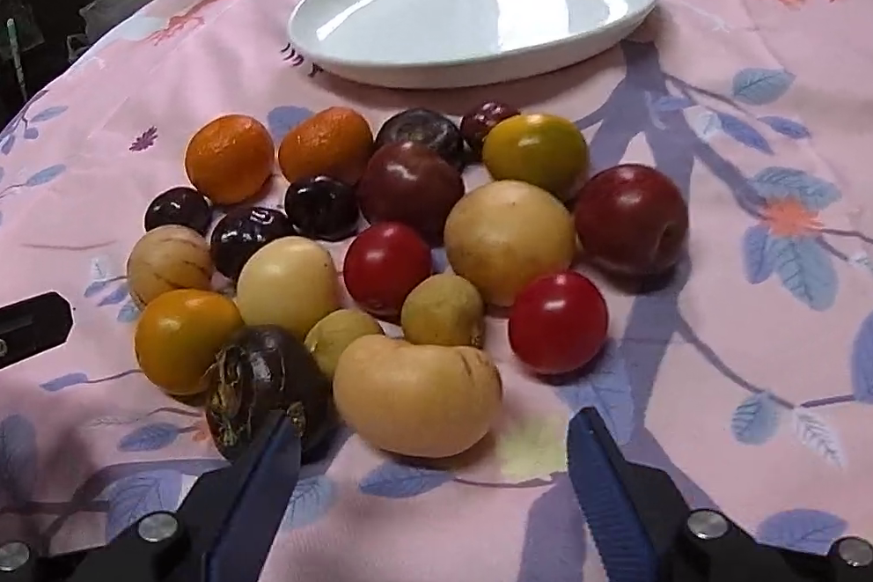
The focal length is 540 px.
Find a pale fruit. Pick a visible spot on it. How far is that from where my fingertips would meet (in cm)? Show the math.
Where the fingertips would meet: pixel (439, 431), depth ≈ 12.9 cm
Pale fruit: pixel (508, 233), depth ≈ 17.5 cm
Forward = object depth − fingertip depth = 17.5 − 12.9 = 4.6 cm
Right of the fingertips ≈ 2.3 cm
Down from the fingertips ≈ -5.2 cm
Total distance = √(forward² + right² + down²) = √(4.6² + 2.3² + (-5.2)²) = 7.3 cm
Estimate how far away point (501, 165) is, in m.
0.205
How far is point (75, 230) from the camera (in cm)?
28.7
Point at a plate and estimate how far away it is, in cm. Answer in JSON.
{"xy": [487, 6], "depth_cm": 35.4}
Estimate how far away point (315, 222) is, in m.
0.218
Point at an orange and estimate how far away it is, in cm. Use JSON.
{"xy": [229, 161], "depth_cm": 24.3}
